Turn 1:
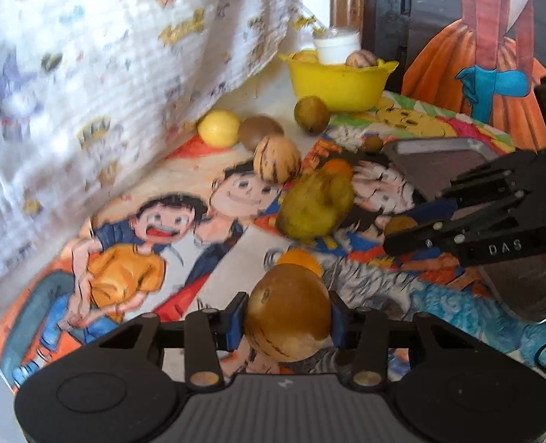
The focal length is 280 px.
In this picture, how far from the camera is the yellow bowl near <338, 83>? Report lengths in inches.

15.4 in, roughly.

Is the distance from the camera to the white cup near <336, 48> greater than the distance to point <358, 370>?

yep

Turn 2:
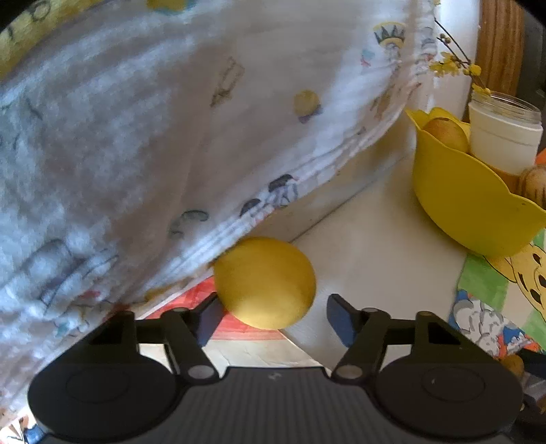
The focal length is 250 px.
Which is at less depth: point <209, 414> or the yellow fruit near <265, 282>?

Point <209, 414> is nearer.

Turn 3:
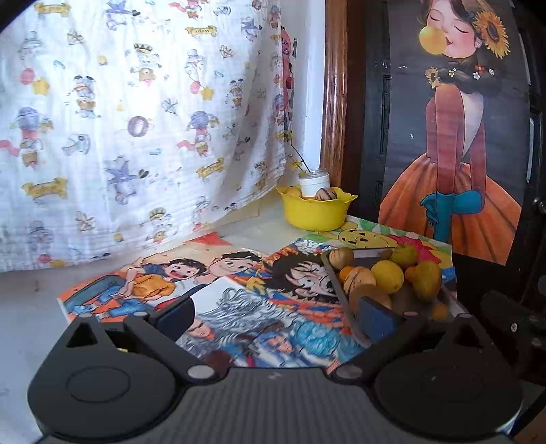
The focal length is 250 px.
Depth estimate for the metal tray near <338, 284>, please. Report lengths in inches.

The metal tray near <338, 284> sits about 15.5 in away.

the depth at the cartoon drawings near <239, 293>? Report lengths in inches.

Close to 14.4 in.

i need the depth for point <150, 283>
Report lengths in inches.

14.5 in.

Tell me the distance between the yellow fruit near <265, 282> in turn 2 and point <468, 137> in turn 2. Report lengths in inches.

I'd say 9.2 in.

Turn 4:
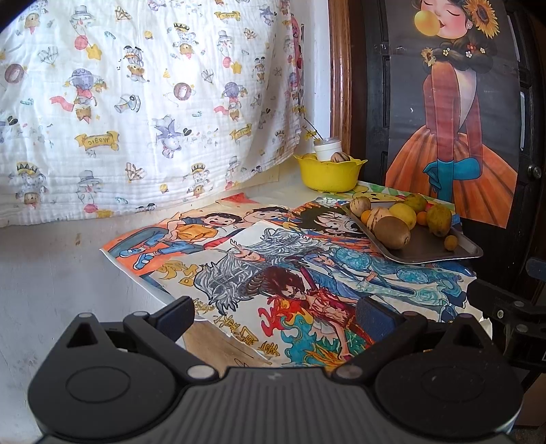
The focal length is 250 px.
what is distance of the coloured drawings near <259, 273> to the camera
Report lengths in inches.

Estimated at 11.5 in.

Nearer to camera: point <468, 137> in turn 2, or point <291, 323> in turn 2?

Point <291, 323> in turn 2, I think.

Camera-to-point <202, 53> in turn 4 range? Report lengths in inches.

Around 14.5 in.

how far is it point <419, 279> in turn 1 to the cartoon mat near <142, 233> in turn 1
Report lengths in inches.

Somewhere around 9.6 in.

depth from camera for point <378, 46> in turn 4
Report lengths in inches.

29.8 in, roughly.

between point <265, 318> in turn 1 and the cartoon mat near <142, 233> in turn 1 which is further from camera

The cartoon mat near <142, 233> in turn 1 is more distant.

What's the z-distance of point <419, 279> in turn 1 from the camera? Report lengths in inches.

7.6 in, roughly.

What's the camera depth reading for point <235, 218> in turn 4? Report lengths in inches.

About 19.8 in.

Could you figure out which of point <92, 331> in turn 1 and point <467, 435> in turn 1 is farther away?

Point <92, 331> in turn 1 is farther.

